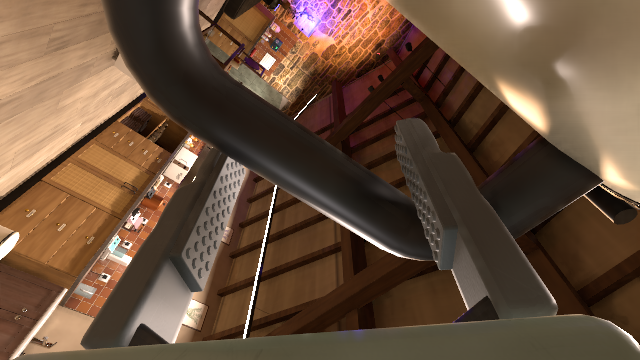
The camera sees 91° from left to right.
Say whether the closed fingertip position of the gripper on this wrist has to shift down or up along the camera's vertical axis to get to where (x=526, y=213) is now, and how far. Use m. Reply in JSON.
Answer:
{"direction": "down", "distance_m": 0.028}

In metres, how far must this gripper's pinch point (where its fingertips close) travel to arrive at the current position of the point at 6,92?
2.498

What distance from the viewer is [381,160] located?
4.241 metres

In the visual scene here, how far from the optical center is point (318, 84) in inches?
287.28

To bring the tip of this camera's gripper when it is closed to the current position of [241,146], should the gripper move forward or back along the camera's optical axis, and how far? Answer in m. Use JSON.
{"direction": "back", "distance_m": 0.039}

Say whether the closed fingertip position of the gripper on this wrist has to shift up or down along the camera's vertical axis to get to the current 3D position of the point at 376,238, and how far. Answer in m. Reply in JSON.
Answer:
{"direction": "down", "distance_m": 0.038}

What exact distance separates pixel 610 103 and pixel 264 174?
0.086 meters

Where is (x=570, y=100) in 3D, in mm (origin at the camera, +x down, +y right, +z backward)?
(-17, 52, -65)

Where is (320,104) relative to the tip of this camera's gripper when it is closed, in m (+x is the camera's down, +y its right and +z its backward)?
(-1.756, 0.013, -7.211)

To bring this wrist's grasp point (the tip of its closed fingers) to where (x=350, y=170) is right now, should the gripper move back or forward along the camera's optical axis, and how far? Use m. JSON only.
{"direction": "back", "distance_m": 0.027}

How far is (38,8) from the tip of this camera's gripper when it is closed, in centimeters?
221.9

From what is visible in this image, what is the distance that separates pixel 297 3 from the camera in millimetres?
6347

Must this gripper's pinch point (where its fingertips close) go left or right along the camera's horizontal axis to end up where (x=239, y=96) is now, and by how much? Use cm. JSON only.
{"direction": "left", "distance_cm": 2.2}

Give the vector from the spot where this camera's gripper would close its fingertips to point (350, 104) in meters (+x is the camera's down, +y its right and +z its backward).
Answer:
(-1.525, 0.624, -6.256)

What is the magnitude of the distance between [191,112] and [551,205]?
0.391 feet

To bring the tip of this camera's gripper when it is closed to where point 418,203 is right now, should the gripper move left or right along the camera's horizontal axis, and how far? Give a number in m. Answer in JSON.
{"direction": "right", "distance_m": 0.031}

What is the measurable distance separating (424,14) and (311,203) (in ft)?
0.216

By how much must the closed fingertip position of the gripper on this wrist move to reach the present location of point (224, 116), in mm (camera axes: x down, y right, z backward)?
(-2, -26, 44)

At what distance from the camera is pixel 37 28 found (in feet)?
5.528

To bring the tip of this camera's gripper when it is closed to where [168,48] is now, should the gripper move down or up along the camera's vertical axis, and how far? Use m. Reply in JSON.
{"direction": "up", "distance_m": 0.017}
